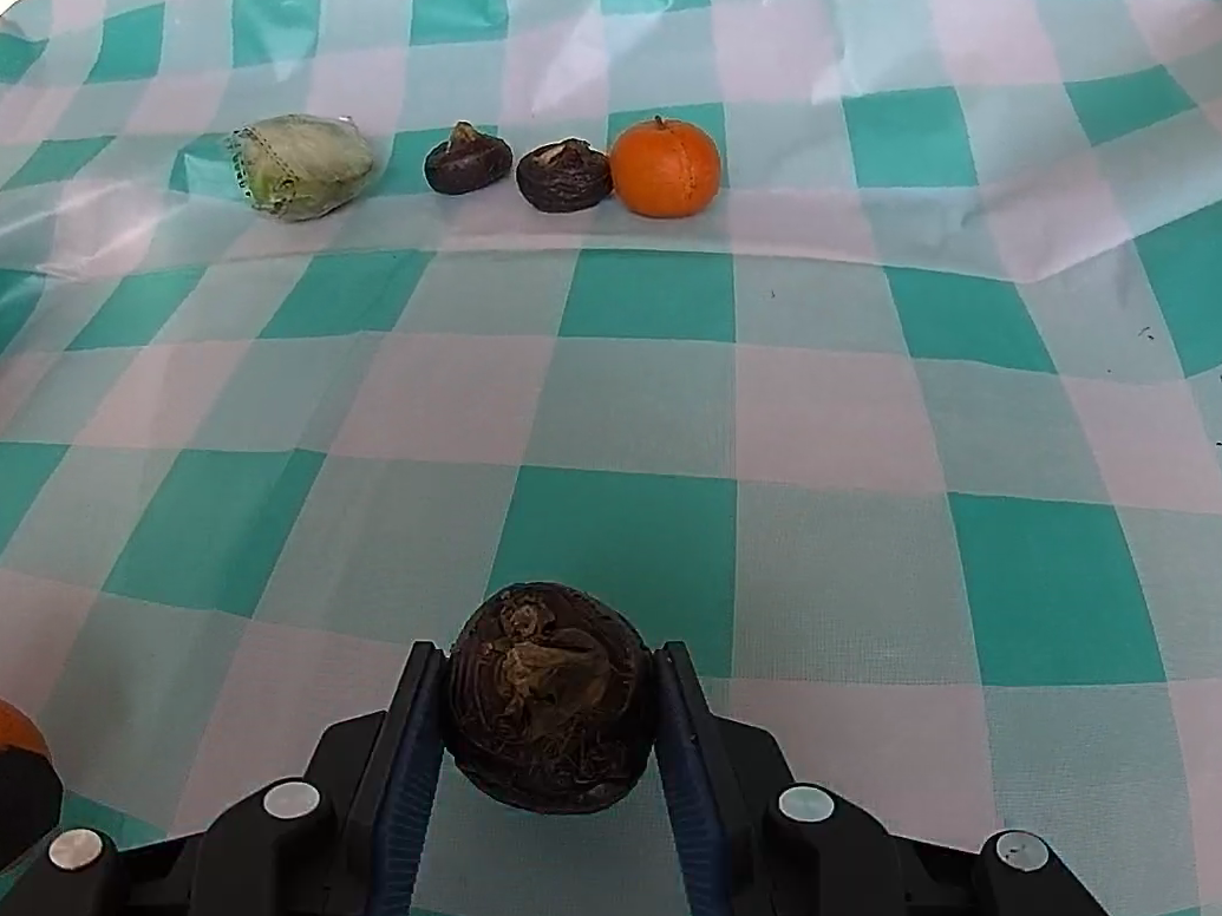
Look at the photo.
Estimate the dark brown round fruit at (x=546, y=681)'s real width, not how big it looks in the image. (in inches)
1.2 in or so.
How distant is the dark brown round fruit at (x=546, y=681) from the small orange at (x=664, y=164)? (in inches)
Approximately 8.5 in.
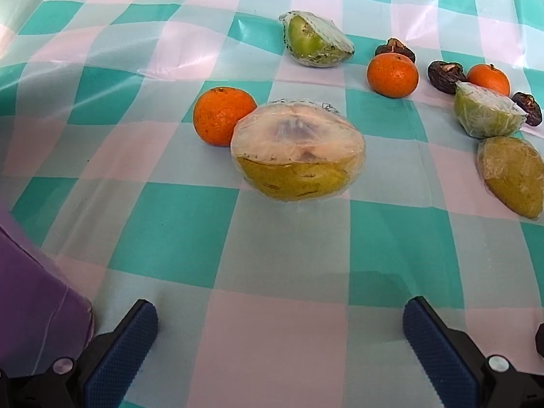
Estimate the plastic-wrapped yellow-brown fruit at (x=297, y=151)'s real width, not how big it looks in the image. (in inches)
2.3 in or so.
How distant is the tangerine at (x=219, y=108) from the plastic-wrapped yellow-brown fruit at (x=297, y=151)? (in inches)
Approximately 2.5 in.
